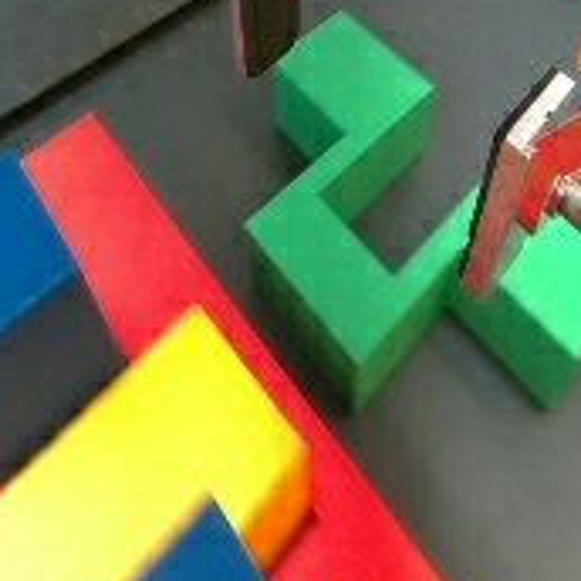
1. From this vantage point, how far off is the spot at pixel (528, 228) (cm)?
11.4 cm from the camera.
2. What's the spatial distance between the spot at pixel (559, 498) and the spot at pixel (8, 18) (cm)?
Roughly 28.9 cm in a straight line.
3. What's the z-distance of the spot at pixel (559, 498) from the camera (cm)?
About 18.1 cm from the camera.
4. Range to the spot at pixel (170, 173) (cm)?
25.4 cm.
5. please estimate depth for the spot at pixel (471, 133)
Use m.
Approximately 0.258 m.
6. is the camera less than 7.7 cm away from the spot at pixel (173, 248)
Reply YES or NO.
NO
